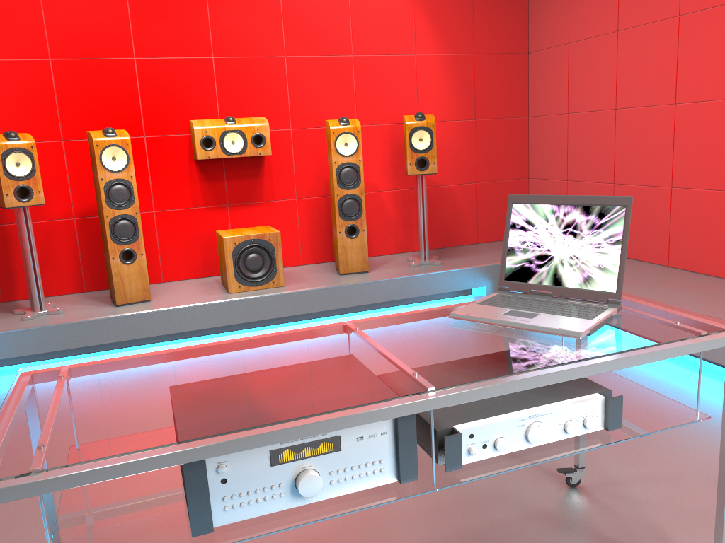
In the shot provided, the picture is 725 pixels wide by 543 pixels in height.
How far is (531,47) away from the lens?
5.01 metres

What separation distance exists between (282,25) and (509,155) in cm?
207

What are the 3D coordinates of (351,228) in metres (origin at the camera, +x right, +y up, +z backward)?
(-0.08, 0.30, -4.47)

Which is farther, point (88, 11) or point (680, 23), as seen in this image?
point (88, 11)

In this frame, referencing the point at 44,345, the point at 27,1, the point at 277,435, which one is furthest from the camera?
the point at 27,1

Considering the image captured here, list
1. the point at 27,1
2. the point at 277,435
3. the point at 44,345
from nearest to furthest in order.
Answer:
the point at 277,435 → the point at 44,345 → the point at 27,1

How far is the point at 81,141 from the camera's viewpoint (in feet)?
13.3

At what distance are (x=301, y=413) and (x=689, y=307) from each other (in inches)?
104

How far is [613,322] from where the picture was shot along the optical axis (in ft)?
4.93

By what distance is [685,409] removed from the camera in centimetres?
149

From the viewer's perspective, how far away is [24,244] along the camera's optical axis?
359 centimetres

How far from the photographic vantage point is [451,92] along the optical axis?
192 inches

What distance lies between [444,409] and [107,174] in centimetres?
293

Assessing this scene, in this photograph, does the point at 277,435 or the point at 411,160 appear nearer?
the point at 277,435

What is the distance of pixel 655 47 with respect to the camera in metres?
3.85

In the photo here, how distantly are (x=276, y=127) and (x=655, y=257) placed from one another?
2703 mm

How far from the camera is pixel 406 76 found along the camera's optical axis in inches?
186

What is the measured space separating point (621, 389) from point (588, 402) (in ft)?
1.06

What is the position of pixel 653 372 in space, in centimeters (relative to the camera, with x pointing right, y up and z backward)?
(137, -48, -295)

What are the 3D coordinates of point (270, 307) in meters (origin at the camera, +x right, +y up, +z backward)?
(-0.56, -0.22, -3.86)

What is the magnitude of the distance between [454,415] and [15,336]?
2931mm

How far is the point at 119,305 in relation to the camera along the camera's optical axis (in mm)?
3773

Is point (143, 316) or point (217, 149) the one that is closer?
point (143, 316)
